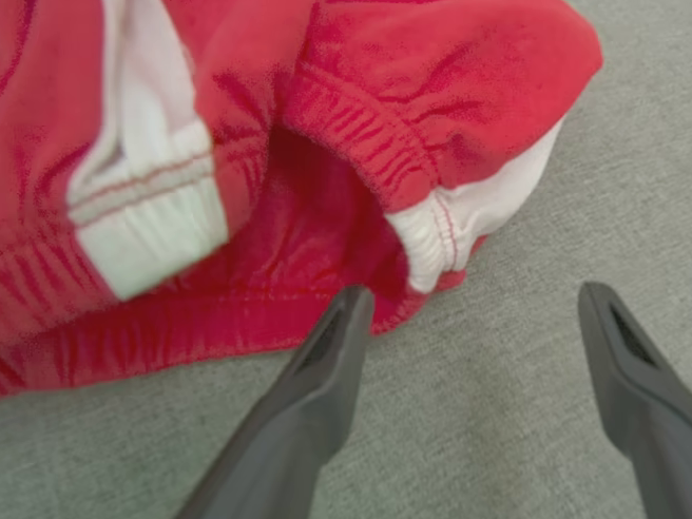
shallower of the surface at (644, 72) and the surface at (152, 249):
surface at (152, 249)
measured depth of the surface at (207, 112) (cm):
9.3
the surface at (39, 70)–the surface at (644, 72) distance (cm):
22.9
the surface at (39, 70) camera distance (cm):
9.4
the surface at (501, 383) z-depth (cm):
13.6
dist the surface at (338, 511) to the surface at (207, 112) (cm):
8.9
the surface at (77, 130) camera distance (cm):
9.1
